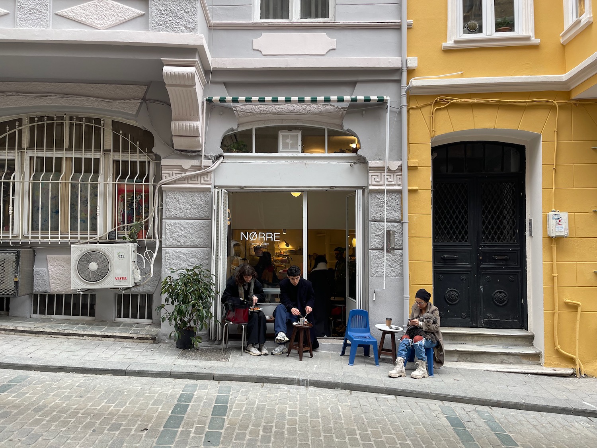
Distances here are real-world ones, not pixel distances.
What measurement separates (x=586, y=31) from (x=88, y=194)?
8.49 m

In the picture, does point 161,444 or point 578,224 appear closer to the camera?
point 161,444

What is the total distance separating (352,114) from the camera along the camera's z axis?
287 inches

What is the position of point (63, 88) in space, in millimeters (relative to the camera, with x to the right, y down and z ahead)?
(-4038, -2328, 7316)

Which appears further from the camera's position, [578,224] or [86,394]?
[578,224]

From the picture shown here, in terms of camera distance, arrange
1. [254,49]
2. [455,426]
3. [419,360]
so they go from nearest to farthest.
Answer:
1. [455,426]
2. [419,360]
3. [254,49]

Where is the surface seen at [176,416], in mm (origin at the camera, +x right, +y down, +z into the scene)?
(-1295, 2038, 4512)

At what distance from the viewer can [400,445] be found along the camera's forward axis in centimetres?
406

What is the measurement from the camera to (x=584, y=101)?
670 cm

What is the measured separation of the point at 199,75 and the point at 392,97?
3.17 metres

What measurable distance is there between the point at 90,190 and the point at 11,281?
6.64 ft

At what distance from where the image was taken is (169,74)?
20.9ft

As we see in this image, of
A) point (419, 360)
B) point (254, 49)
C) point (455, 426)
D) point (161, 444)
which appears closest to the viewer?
point (161, 444)

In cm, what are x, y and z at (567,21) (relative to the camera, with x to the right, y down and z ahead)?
(425, -320, 675)

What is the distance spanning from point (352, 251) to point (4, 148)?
21.8 ft

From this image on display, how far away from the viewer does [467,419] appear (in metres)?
4.79

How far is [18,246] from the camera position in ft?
25.2

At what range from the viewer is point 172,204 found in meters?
7.23

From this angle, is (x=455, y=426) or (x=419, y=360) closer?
(x=455, y=426)

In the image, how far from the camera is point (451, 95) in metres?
6.97

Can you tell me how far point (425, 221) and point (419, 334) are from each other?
6.21ft

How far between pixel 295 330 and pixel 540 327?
12.7 feet

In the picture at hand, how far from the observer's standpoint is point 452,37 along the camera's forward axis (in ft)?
23.1
